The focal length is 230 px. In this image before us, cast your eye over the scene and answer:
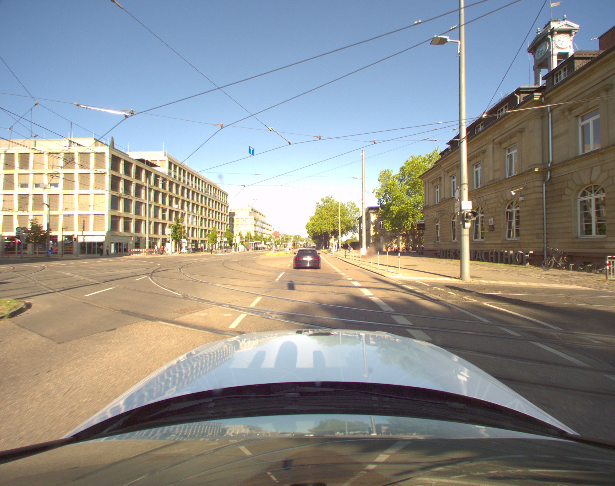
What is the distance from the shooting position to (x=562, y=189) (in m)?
13.1

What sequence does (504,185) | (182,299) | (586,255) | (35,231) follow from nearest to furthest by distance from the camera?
(182,299)
(586,255)
(504,185)
(35,231)

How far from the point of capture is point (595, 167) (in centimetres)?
1153

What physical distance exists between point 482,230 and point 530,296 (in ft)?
50.0

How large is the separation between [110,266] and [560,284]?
27165 mm

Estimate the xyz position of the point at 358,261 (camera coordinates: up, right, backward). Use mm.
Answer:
(-1906, 4533, -22395)

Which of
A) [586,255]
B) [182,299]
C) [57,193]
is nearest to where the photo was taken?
[182,299]

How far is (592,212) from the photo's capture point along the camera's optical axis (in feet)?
47.6

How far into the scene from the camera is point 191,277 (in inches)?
456

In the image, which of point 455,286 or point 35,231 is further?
point 35,231

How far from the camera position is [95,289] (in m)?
8.39

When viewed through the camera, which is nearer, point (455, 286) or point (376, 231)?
point (455, 286)

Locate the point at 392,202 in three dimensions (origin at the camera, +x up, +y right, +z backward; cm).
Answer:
(846, 1772, -5079)

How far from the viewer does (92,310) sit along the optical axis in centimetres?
546

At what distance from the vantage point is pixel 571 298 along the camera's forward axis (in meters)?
6.32

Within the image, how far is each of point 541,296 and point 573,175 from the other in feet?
36.1

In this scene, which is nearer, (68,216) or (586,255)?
(586,255)

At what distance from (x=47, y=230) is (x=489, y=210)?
217 ft

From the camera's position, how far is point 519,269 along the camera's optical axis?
41.8ft

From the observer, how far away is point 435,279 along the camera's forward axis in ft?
32.2

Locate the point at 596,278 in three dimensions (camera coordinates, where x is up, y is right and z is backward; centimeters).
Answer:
(-147, 1157, -936)

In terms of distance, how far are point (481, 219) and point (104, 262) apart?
35858mm

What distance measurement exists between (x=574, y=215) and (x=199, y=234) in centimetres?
7988
